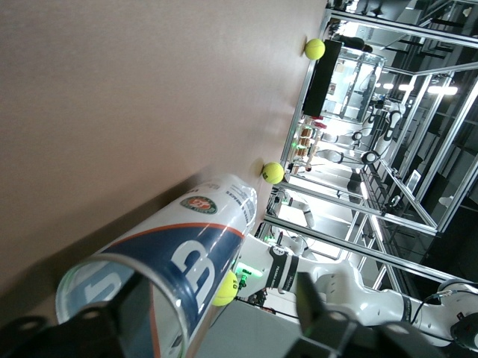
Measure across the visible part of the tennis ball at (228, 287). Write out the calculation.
Real size ≈ 5.7 cm
Edge pixels: (220, 306), (235, 275)
Size in pixels = √((235 - 220)² + (306 - 275)²) = 34 px
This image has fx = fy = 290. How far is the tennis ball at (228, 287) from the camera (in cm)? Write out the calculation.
Distance = focal length · real size / size in pixels = 290 · 5.7 / 34 = 48.6 cm
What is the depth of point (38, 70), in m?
0.10
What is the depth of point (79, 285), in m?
0.15
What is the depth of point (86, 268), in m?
0.15
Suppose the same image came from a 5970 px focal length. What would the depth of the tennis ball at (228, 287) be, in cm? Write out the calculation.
Distance = focal length · real size / size in pixels = 5970 · 5.7 / 34 = 1000.9 cm
